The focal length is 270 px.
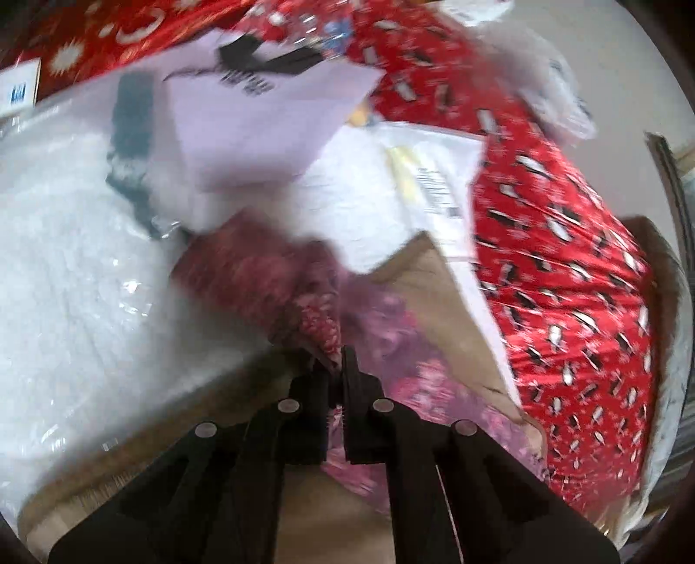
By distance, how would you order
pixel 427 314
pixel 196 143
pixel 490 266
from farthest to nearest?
pixel 490 266
pixel 427 314
pixel 196 143

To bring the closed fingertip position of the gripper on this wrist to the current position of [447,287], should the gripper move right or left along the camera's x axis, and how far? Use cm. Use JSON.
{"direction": "right", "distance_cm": 11.1}

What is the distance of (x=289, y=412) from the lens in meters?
0.075

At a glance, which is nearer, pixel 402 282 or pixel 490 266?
pixel 402 282

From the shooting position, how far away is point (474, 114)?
10.25 inches

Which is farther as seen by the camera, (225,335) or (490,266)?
(490,266)

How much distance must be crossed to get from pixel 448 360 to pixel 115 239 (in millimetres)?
269

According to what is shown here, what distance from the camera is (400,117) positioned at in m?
0.308

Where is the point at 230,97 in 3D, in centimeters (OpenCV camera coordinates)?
(-9.9, -17.2, 18.9)

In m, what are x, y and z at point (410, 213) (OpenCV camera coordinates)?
(0.081, -0.078, 0.286)

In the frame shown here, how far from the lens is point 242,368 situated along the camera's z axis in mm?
137

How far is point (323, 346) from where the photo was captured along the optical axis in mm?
106

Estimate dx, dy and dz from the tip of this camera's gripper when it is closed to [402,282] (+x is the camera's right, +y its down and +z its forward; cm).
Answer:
(5.5, -3.6, 9.2)

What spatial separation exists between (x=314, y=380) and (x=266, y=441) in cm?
3.5

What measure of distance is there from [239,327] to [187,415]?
60 mm

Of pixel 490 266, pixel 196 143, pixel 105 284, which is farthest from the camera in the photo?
pixel 490 266

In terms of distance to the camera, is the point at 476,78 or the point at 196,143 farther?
the point at 476,78

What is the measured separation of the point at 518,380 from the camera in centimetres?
36.5

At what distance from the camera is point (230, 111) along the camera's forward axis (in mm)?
185

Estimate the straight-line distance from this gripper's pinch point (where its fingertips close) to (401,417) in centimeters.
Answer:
6.2

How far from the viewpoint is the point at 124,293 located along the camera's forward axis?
11.9 centimetres

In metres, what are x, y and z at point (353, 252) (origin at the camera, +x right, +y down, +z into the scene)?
(0.013, -0.026, 0.220)

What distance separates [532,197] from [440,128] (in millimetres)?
147

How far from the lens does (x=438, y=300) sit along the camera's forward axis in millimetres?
237

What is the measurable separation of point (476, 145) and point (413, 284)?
0.213 m

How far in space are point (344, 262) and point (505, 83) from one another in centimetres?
33.3

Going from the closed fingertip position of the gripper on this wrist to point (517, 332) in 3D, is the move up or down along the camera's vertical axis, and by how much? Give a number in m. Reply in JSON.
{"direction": "down", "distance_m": 0.040}
